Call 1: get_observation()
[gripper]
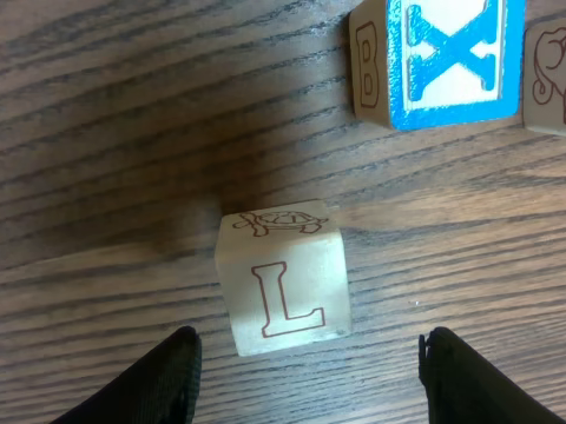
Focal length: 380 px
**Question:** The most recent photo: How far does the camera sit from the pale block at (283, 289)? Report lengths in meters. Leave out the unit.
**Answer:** 0.091

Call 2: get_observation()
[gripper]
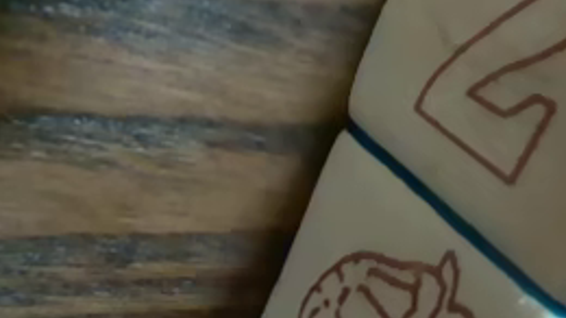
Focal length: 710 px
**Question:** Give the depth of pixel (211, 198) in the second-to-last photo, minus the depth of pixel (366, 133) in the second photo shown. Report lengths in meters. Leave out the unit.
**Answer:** 0.051

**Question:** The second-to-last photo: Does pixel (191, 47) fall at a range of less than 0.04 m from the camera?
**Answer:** No

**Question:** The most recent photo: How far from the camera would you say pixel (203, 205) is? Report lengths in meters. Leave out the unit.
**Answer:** 0.065

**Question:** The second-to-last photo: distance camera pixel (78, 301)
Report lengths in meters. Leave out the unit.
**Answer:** 0.122

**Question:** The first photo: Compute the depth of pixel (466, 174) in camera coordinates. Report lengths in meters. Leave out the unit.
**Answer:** 0.117

